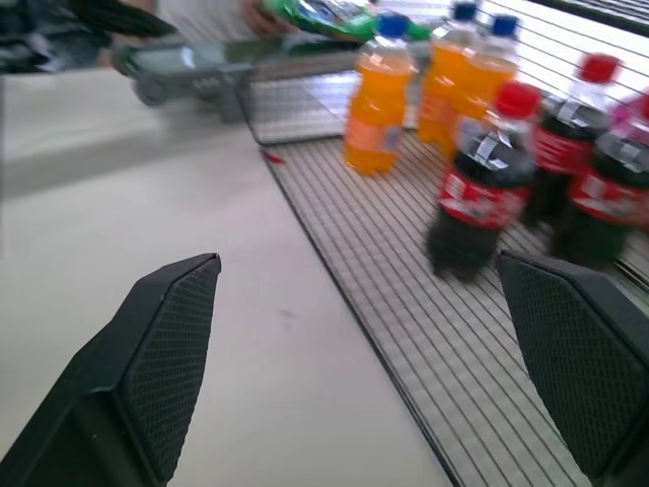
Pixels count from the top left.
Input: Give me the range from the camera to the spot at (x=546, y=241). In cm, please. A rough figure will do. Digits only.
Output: 39
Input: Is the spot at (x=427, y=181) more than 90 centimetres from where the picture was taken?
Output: Nope
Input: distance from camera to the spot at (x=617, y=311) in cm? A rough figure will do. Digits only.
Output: 7
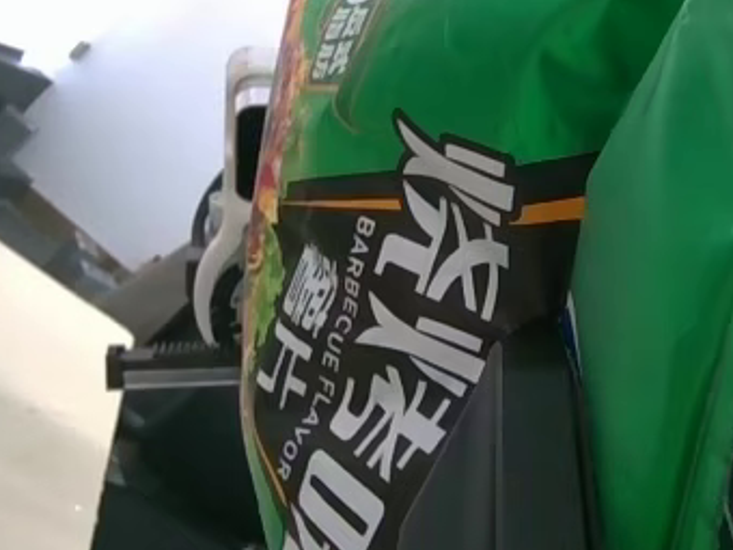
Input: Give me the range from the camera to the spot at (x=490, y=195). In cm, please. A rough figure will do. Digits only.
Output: 10
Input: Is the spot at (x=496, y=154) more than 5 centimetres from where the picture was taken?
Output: Yep
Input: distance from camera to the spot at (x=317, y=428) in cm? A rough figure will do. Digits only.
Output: 14
